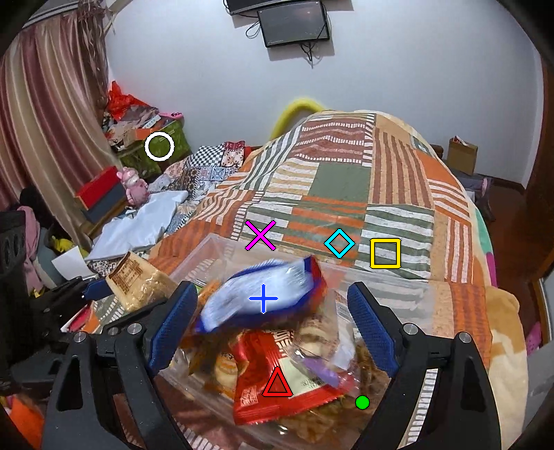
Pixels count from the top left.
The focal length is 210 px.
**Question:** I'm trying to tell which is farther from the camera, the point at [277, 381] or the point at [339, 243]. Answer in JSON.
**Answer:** {"result": "point at [339, 243]"}

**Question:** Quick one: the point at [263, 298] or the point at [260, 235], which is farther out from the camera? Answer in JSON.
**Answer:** {"result": "point at [260, 235]"}

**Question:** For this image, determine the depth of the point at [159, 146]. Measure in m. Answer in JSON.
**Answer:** {"result_m": 1.340}

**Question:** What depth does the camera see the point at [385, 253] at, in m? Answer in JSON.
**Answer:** {"result_m": 0.285}

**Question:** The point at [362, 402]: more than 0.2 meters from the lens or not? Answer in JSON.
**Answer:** {"result": false}

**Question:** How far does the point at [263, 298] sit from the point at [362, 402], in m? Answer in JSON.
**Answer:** {"result_m": 0.108}

